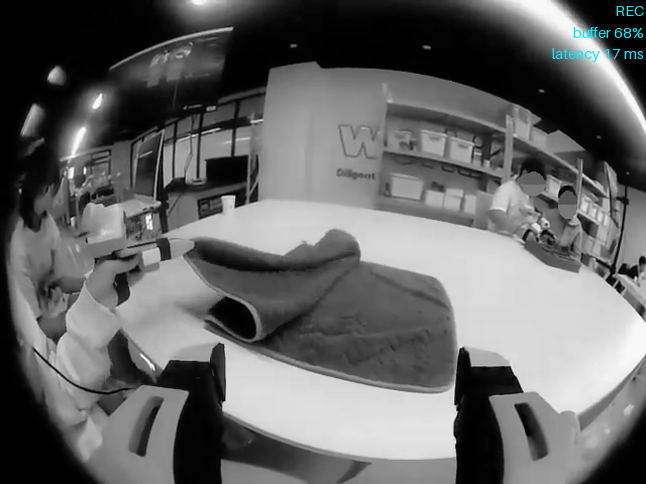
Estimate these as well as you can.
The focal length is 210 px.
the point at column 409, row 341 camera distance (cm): 27
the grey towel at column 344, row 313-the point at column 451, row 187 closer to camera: grey towel at column 344, row 313
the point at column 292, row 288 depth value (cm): 35
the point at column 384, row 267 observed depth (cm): 50
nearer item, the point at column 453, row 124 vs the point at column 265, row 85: point at column 453, row 124
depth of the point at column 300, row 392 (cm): 19
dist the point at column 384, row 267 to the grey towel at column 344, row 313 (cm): 21
